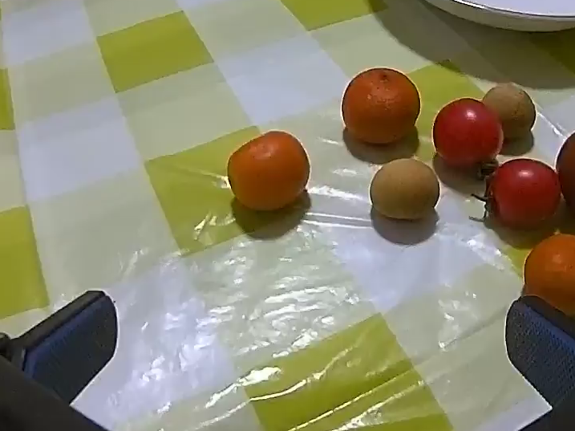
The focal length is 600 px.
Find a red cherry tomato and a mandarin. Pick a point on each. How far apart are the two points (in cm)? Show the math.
Red cherry tomato: at (468, 129), depth ≈ 24.3 cm
Mandarin: at (379, 100), depth ≈ 25.4 cm
Difference across the image ≈ 3.9 cm
Depth difference = 25.4 - 24.3 = 1.1 cm
Total distance = sqrt(difference across the image^2 + depth difference^2) = sqrt(3.9^2 + 1.1^2) = 4.1 cm
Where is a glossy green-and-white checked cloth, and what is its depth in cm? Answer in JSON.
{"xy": [46, 151], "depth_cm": 27.0}
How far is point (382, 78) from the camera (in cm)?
25.8
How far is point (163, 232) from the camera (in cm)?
23.7
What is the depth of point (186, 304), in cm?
21.3
